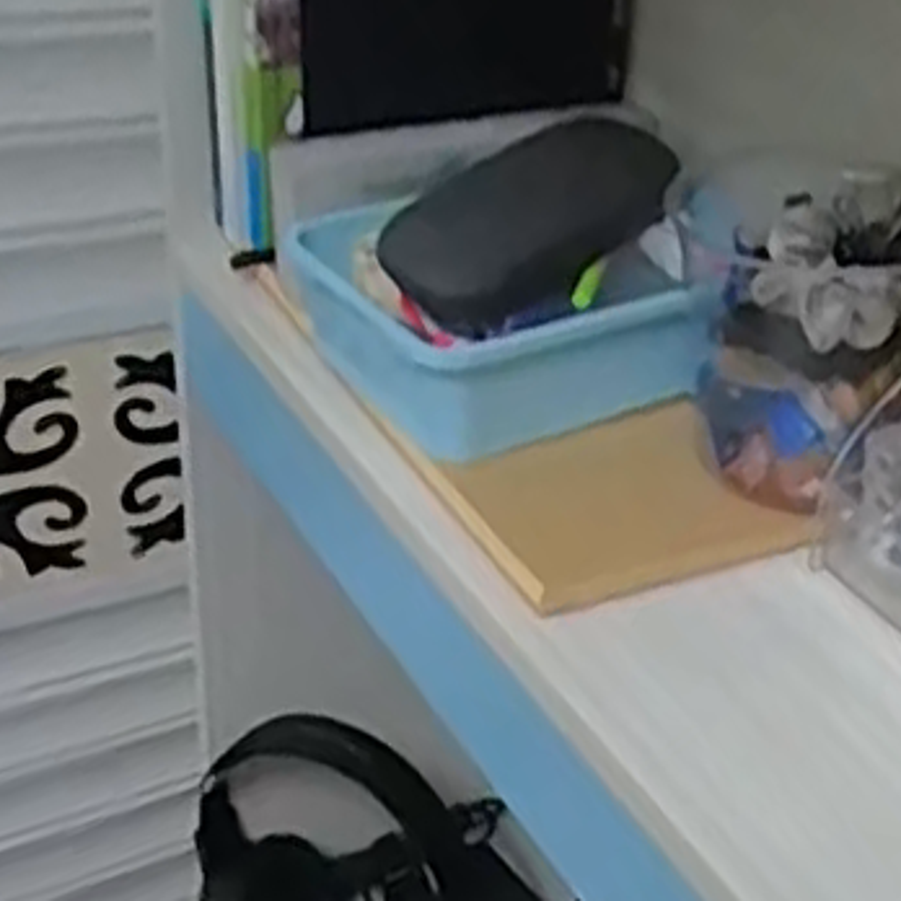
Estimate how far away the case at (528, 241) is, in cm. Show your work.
Opposite edges: (402, 295), (670, 149)
Physical size ≈ 12.9 cm
Apparent size = √((670 - 402)² + (295 - 149)²) = 305 px
Focal length ≈ 1520 px
Depth = focal length × physical size / apparent size = 1520 × 12.9 / 305 = 64.3 cm
